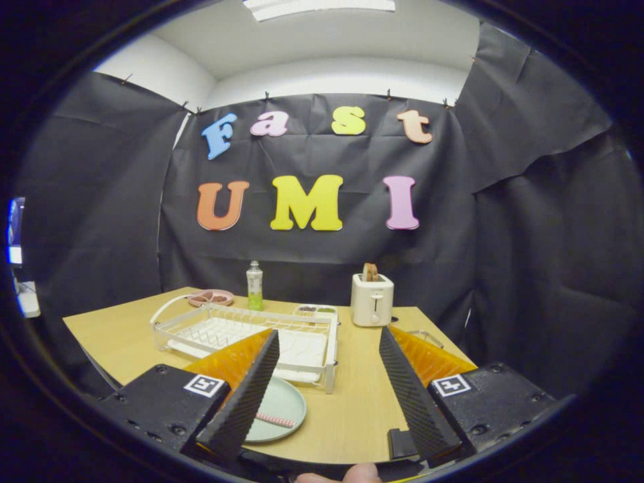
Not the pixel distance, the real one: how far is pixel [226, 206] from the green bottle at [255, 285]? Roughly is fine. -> approximately 22 inches
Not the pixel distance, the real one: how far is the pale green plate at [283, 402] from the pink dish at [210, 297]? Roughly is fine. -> approximately 28 inches
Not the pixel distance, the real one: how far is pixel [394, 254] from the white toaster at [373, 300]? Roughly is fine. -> approximately 16 inches
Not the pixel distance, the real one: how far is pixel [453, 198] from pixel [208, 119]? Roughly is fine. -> approximately 64 inches
